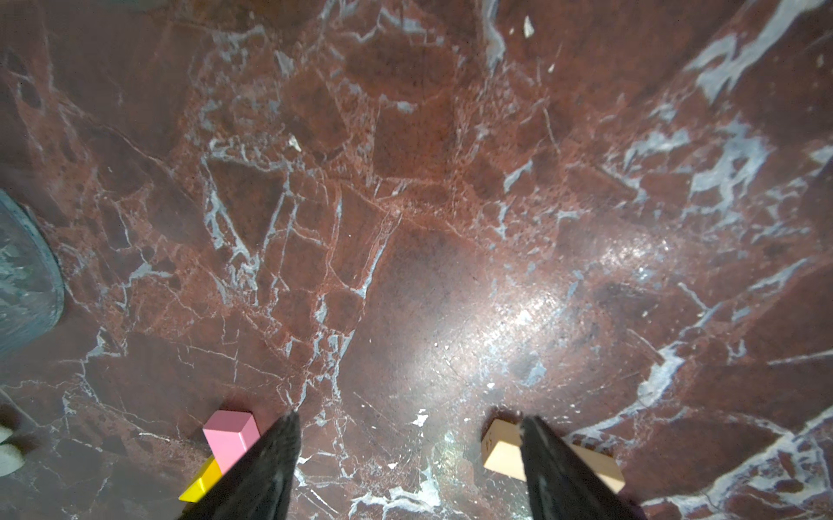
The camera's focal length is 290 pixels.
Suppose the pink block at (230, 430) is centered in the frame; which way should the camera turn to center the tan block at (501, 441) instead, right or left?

right

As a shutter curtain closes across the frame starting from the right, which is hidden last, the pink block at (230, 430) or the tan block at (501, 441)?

the pink block

